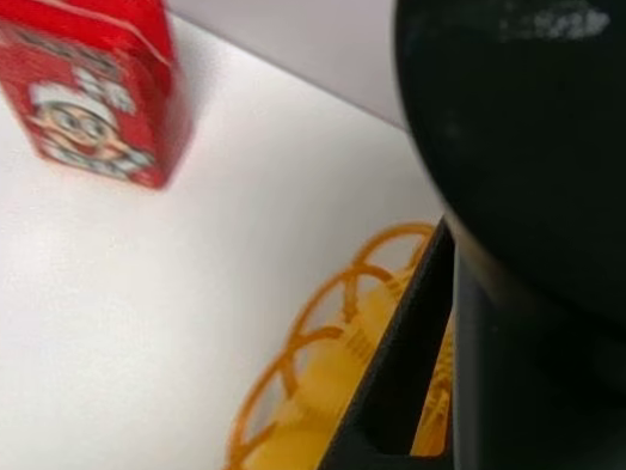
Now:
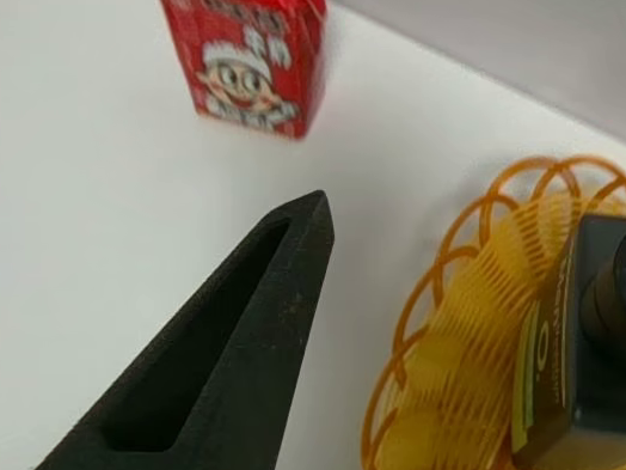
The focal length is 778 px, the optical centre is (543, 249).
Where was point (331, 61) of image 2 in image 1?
[199, 100]
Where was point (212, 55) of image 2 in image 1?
[42, 97]
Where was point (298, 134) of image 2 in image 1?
[157, 184]
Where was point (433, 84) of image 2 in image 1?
[320, 128]
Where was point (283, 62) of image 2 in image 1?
[126, 108]
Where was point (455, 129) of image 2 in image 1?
[343, 179]
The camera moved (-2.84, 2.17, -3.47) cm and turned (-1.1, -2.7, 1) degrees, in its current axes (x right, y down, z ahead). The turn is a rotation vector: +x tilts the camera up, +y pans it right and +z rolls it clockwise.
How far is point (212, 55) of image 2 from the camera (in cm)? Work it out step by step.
Same point in image 1: (42, 97)
Lens distortion: small
Without the rotation = (42, 97) rotated by (1.1, 2.7, -1) degrees = (88, 94)
Shift in x = 88 − 212 = -124 px
Pixels from centre = 88 − 543 = -455 px
Depth = (focal length × move right − pixels from centre × move ahead) ÷ shift = (778 × (-2.84) − (-455) × (-3.47)) ÷ (-124) = (-2209.52 − 1578.85) ÷ (-124) = -3788.37 ÷ (-124) = 30.6 cm
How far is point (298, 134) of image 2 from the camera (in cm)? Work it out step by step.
Same point in image 1: (157, 184)
Lens distortion: small
Without the rotation = (157, 184) rotated by (1.1, 2.7, -1) degrees = (200, 177)
Shift in x = 200 − 298 = -98 px
Pixels from centre = 200 − 543 = -343 px
Depth = (focal length × move right − pixels from centre × move ahead) ÷ shift = (778 × (-2.84) − (-343) × (-3.47)) ÷ (-98) = (-2209.52 − 1190.21) ÷ (-98) = -3399.73 ÷ (-98) = 34.7 cm
